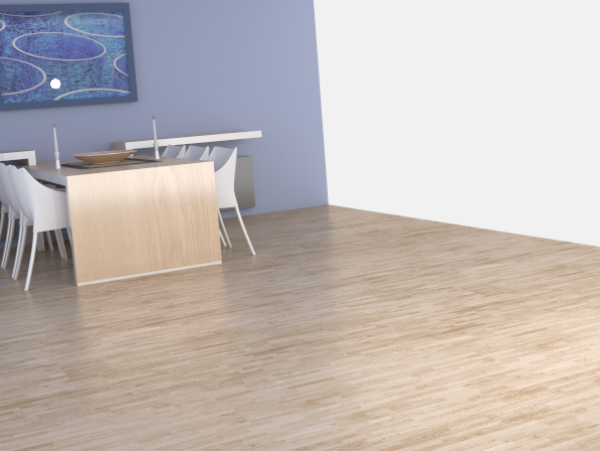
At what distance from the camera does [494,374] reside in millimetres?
3412

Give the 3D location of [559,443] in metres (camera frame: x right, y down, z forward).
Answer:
(0.79, 0.66, 2.73)

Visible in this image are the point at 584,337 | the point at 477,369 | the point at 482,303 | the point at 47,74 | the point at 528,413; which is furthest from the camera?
the point at 47,74

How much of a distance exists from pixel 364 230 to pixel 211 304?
2.55 meters

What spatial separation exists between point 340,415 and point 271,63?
615 centimetres

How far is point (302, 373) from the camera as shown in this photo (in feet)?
11.9

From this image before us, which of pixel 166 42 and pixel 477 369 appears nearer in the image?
pixel 477 369

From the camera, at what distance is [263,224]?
8.08 metres

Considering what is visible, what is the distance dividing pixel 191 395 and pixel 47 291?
8.51 ft

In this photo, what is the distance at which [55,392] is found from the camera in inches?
144

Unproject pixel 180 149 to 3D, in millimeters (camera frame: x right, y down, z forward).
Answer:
(-1038, -661, 7739)

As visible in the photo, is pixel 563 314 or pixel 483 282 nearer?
pixel 563 314

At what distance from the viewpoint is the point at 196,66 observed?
849cm

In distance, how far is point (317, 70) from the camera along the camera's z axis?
9042 mm

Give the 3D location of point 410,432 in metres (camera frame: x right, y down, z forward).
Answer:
(0.36, 0.67, 2.91)

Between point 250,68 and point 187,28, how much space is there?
2.43 ft

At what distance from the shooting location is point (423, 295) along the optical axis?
190 inches

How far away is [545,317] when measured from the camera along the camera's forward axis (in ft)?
13.7

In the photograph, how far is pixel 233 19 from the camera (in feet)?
28.2

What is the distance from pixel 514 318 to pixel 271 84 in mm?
5165

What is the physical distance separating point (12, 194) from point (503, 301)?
365 centimetres

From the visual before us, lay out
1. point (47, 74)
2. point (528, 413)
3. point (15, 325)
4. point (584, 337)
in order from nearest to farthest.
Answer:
point (528, 413) < point (584, 337) < point (15, 325) < point (47, 74)

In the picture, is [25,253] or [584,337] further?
[25,253]
